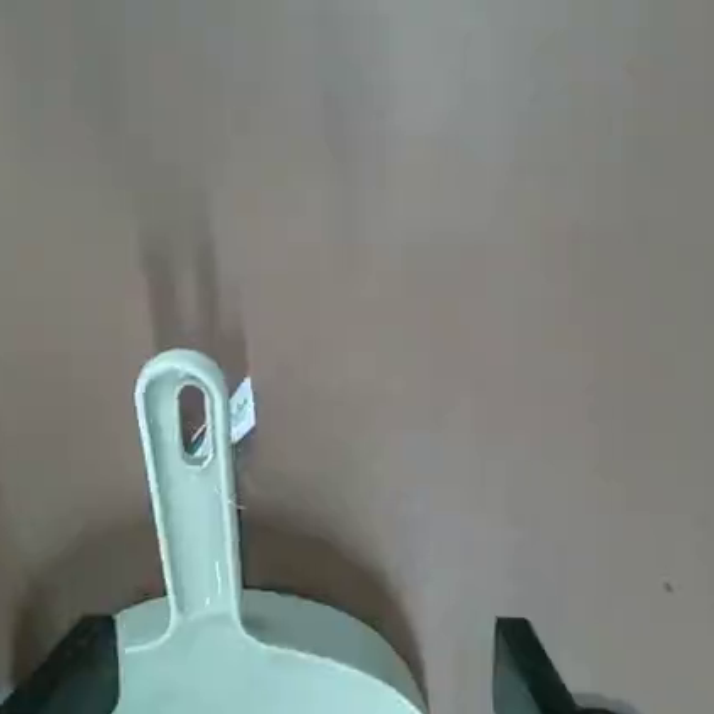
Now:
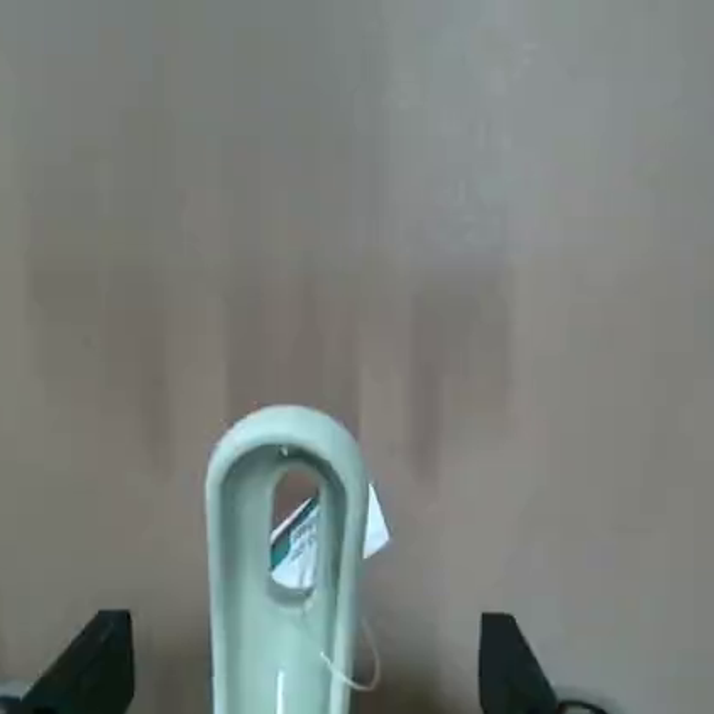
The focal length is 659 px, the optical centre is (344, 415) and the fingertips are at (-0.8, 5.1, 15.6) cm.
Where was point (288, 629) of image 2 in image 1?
[194, 479]
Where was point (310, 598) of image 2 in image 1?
[207, 459]
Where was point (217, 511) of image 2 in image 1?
[143, 414]
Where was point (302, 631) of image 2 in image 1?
[202, 479]
